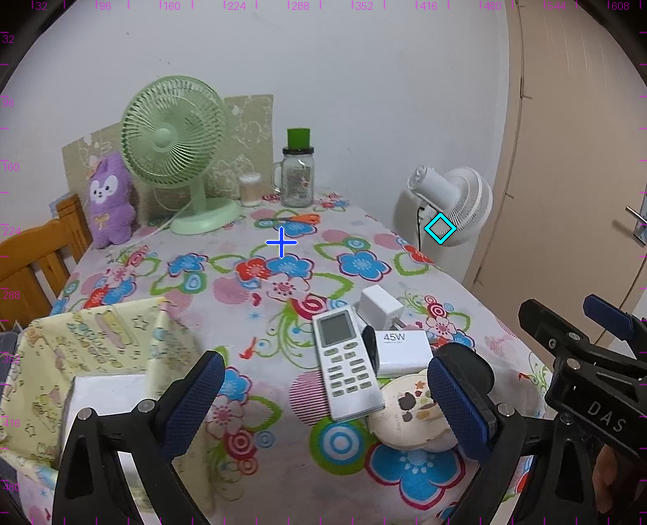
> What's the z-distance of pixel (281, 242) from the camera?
Pixel (281, 242) sits about 0.440m away.
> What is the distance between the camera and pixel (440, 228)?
Around 0.732m.
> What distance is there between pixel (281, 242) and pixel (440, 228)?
0.535m or so.
